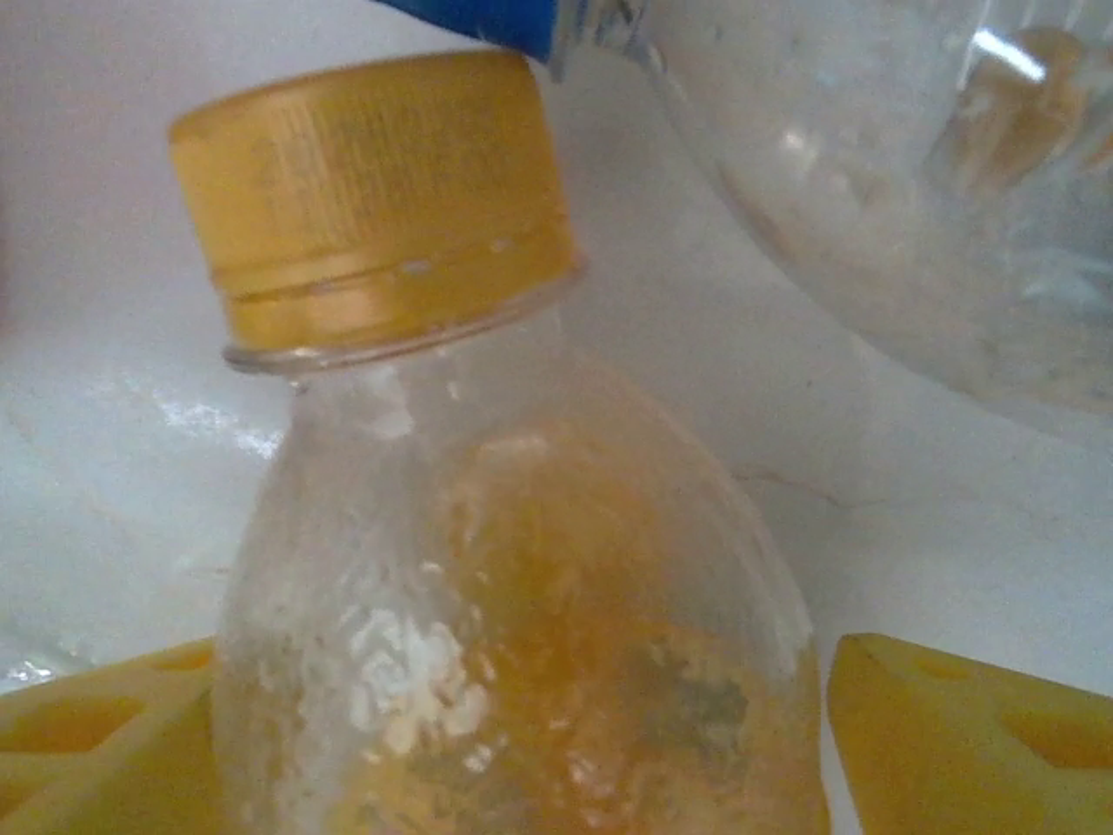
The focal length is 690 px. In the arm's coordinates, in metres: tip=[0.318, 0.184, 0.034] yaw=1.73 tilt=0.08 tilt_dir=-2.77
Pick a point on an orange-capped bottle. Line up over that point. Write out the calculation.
Orange-capped bottle: pixel (522, 522)
Where the gripper would land: (564, 582)
Error right in the picture ≈ -0.004 m
Error up in the picture ≈ 0.032 m
Picture right, in the arm's axes = (cos(yaw), sin(yaw)) = (cos(1.73), sin(1.73)) = (-0.159, 0.987)
Picture up, in the arm's axes = (-sin(yaw), cos(yaw)) = (-0.987, -0.159)
Move = error right · picture right + error up · picture up = -0.004 · (-0.159, 0.987) + 0.032 · (-0.987, -0.159) = (-0.031, -0.009) m
Target = tip + move = (0.318, 0.184) + (-0.031, -0.009) = (0.287, 0.175) m
Length of the move = √((-0.031)² + (-0.009)²) = 0.032 m
Lined up already (within 0.02 m)? 0.032 ≥ 0.02, so no
